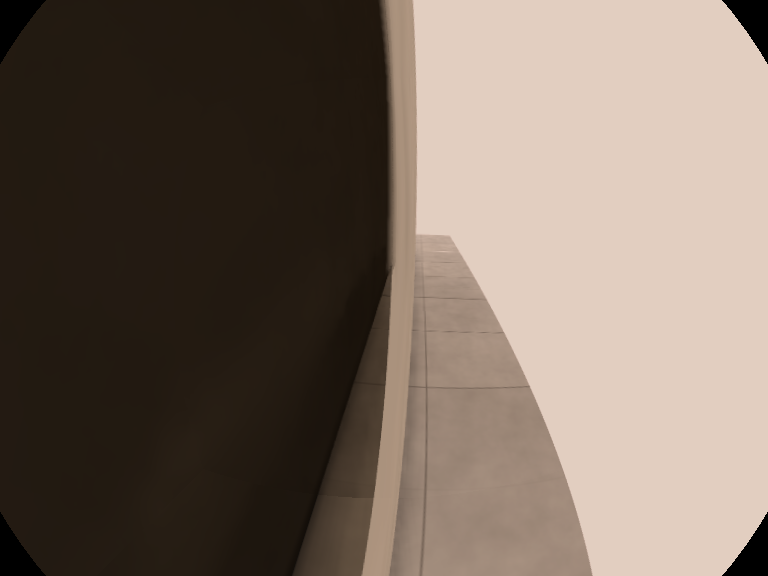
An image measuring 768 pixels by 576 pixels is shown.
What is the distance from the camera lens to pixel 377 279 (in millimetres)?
1096

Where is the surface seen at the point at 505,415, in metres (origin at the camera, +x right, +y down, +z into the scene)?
(0.299, 0.314, 0.561)

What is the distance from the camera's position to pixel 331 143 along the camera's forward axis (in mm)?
425

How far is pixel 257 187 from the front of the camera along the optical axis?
0.748 feet

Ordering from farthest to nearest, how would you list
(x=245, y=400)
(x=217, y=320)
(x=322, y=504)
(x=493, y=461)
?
1. (x=493, y=461)
2. (x=322, y=504)
3. (x=245, y=400)
4. (x=217, y=320)

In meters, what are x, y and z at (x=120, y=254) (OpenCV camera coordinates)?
(-0.141, -0.018, 0.093)

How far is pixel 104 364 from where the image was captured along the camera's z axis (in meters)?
0.080

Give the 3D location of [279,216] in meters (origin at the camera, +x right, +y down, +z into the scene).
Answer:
(-0.118, -0.081, 0.279)

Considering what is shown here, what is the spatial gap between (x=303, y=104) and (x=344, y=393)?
1.933 ft

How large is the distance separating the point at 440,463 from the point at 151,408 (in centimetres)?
51.7

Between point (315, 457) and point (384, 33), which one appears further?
point (384, 33)

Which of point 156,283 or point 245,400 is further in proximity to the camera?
point 245,400

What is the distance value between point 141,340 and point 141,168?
100mm

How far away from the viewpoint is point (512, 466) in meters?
0.424

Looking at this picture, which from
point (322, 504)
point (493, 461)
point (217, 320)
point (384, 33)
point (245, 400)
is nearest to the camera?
point (217, 320)

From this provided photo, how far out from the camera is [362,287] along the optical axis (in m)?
0.786

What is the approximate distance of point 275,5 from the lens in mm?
160

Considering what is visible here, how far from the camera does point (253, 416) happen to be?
0.747ft

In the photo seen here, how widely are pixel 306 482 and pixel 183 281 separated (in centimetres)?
37.8

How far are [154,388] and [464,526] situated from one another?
493 millimetres

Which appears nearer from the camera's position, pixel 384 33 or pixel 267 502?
pixel 267 502

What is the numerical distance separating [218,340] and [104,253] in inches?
4.69

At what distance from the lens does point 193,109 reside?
0.408 feet
